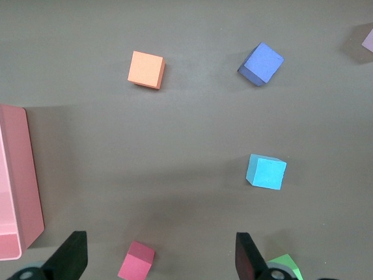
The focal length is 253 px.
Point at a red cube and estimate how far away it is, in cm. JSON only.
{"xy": [137, 262], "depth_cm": 54.3}
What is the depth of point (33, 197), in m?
0.56
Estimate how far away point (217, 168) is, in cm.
58.0
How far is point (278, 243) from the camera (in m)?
0.60
